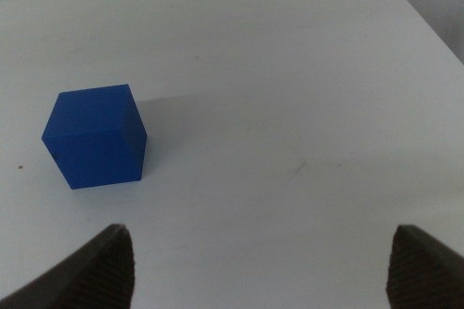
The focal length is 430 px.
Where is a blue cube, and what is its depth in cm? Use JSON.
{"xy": [96, 137], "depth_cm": 27.7}
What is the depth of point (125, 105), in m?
0.294
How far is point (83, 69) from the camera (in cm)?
43.2
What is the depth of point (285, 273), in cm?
24.4
